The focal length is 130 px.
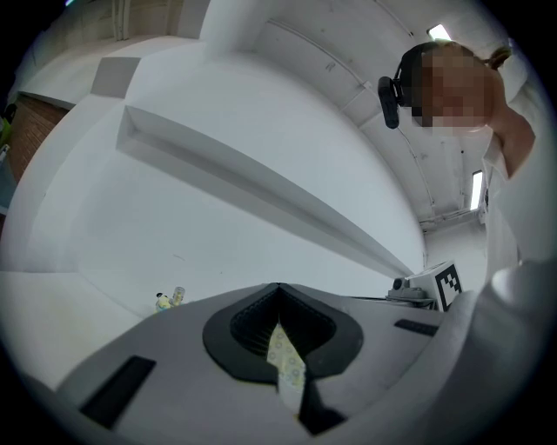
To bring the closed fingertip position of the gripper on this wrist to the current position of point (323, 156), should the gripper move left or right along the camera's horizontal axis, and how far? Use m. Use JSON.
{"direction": "right", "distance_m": 0.257}

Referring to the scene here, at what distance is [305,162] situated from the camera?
0.60 m

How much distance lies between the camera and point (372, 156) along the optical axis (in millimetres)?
1255

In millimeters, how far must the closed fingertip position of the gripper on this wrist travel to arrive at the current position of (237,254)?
438

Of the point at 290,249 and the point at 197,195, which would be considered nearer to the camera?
the point at 197,195

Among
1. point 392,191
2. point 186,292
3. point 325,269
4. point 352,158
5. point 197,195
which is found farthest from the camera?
point 392,191

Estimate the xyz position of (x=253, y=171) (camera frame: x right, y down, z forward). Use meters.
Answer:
(-0.100, -0.211, 0.527)

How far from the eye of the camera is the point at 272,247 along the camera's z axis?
0.58m

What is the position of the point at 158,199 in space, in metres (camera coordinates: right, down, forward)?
(-0.465, -0.088, 0.408)

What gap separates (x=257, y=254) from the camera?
54.3cm

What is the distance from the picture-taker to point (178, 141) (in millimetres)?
441

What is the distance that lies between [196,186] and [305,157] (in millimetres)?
525

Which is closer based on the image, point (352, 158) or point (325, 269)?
point (325, 269)

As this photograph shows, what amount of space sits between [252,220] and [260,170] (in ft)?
0.70

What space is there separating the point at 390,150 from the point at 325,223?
6.242 feet

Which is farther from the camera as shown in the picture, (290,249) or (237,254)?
(290,249)

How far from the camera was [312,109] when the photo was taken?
2.733ft

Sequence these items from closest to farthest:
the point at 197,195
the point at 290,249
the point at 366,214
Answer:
the point at 197,195
the point at 290,249
the point at 366,214

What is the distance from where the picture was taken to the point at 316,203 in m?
0.61

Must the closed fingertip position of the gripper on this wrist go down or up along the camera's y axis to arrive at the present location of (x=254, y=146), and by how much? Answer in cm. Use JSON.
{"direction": "up", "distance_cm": 35.5}

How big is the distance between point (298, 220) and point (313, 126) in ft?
2.15

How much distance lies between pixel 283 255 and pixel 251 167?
413 mm

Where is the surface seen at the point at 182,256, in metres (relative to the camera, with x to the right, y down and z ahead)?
(-0.349, 0.129, 0.412)

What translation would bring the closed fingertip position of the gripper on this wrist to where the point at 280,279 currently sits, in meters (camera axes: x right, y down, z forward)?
(0.006, 0.208, 0.453)

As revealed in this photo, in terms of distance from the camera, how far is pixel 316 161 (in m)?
0.65

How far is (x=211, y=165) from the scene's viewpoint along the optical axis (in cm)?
53.4

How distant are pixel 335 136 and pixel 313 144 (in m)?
0.39
